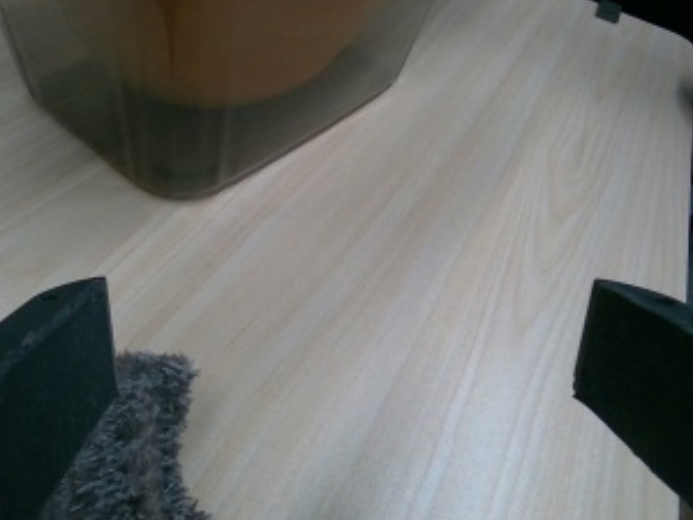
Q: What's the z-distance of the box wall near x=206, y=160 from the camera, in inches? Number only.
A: 8.1
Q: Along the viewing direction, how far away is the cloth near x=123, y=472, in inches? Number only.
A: 5.2
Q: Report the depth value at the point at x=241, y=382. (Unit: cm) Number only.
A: 17.2
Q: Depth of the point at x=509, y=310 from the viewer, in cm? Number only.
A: 22.4
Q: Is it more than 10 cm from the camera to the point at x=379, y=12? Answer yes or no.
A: Yes.
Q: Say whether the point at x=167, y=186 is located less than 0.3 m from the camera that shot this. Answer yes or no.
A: Yes.
